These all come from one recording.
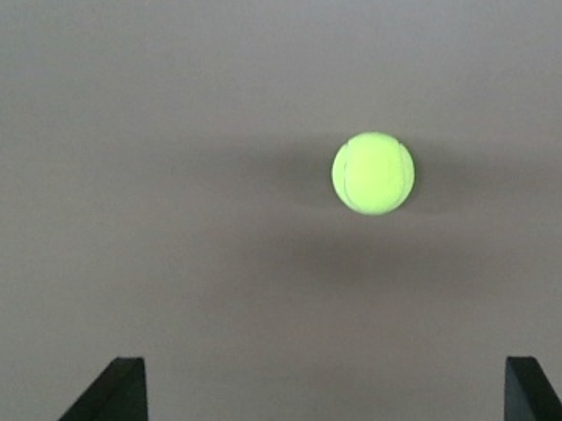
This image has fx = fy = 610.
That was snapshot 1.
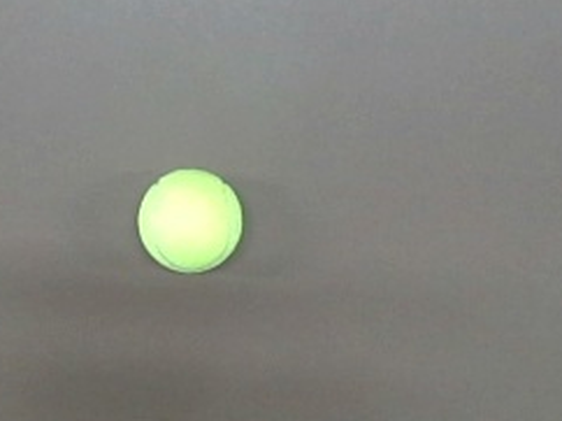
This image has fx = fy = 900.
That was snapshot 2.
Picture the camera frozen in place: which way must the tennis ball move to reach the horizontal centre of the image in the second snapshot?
Right
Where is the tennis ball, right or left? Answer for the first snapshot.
Right
